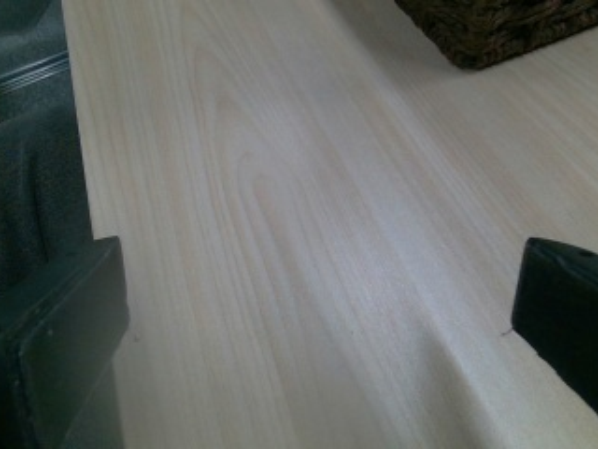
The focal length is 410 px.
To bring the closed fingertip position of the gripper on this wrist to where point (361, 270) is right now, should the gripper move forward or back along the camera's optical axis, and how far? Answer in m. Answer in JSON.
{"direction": "forward", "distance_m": 0.034}

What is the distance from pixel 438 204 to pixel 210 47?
144mm

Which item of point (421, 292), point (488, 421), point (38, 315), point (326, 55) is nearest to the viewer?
point (38, 315)

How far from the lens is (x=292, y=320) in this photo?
14.0 cm

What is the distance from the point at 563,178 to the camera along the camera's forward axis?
0.16 metres

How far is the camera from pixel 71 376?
0.07 m

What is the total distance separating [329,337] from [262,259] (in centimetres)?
3.8

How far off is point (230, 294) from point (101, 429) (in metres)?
0.06

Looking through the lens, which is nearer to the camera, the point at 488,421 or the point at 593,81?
the point at 488,421

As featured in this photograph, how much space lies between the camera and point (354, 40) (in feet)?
0.68

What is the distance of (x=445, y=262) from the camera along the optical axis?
146mm

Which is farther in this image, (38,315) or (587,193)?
(587,193)

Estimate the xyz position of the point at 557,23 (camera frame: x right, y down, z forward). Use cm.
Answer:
(11.6, -9.0, 18.6)

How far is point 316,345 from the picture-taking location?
0.443ft

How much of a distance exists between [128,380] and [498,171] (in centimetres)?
15.7

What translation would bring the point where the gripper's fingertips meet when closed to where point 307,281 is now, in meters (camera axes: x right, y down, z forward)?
(-0.001, 0.014, 0.034)

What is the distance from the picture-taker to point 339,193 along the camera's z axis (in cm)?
16.3

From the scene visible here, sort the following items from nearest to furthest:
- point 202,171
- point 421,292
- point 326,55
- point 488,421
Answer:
point 488,421, point 421,292, point 202,171, point 326,55

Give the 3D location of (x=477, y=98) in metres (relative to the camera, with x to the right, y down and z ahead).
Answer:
(0.078, -0.056, 0.181)

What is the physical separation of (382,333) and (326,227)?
0.04 meters

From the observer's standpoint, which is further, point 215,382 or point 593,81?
point 593,81

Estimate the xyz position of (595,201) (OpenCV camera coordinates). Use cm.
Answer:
(10.9, -0.9, 15.3)

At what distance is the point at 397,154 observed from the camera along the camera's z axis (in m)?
0.17

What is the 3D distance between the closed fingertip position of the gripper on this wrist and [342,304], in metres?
0.04

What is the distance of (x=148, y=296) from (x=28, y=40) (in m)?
1.36

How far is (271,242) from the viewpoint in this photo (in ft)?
0.51

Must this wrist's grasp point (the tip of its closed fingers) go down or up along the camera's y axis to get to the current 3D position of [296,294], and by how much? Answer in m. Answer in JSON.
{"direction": "down", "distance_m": 0.018}
